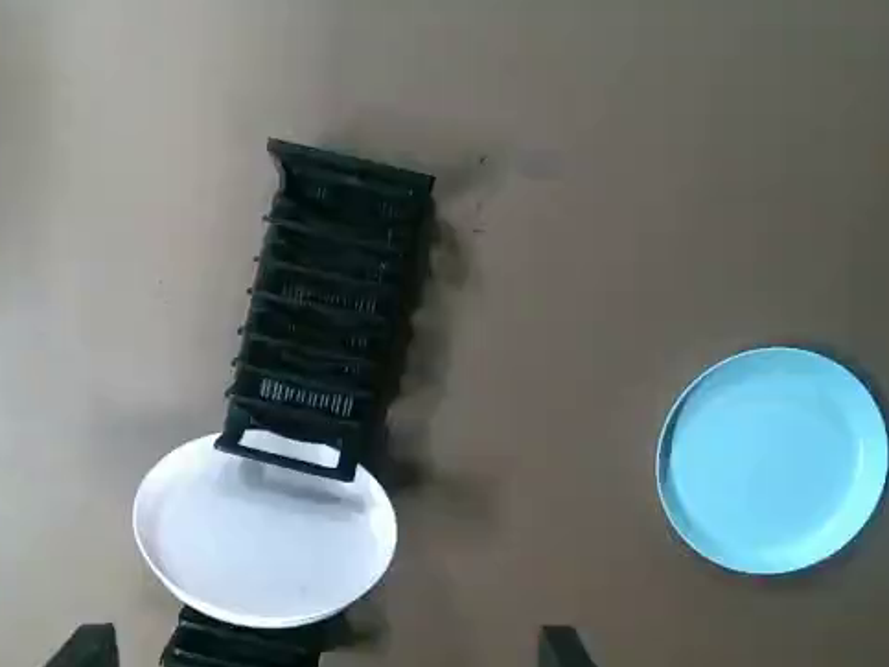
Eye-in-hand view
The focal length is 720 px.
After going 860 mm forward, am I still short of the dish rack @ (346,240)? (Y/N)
N
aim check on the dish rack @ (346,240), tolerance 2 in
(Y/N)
N
